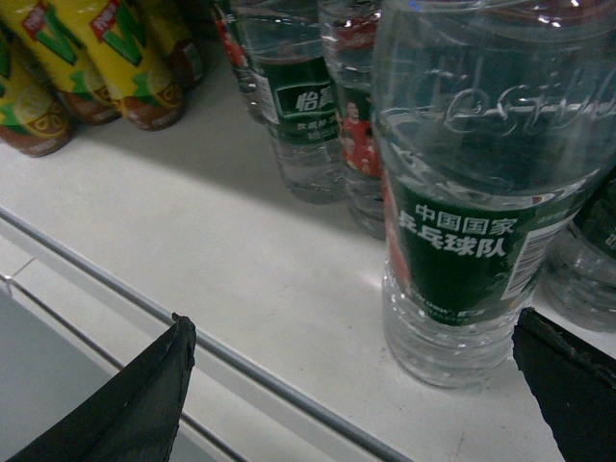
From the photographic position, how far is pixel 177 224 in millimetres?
311

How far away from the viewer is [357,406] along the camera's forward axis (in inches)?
8.03

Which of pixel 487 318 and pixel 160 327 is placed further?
pixel 160 327

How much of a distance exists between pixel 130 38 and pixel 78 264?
0.199m

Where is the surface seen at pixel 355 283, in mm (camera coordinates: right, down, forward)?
(25, 28, 250)

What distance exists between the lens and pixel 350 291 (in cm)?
24.7

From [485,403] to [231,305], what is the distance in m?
0.160

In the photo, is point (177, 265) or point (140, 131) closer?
point (177, 265)

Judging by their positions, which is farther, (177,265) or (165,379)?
(177,265)

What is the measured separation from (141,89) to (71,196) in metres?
0.120

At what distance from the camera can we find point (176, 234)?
30.5 centimetres

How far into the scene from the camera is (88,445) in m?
0.061

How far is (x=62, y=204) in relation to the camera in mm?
352

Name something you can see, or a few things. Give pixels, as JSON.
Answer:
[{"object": "water bottle", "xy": [481, 192]}]

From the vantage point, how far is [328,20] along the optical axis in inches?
6.55

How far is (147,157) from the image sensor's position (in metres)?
0.373

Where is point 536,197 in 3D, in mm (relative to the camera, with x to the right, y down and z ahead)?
(49, -10, 85)

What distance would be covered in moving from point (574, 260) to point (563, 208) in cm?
11.4
